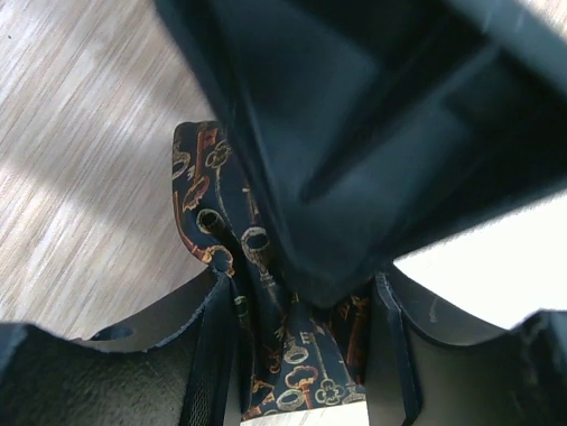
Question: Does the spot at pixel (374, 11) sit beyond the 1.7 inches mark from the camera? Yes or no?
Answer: Yes

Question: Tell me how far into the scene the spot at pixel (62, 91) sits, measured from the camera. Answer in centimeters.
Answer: Around 15.8 centimeters.

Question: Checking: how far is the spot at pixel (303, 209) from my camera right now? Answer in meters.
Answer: It's 0.089 meters away.

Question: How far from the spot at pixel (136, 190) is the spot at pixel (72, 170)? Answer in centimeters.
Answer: Roughly 2.2 centimeters in a straight line.

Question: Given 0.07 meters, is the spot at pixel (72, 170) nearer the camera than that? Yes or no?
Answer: No

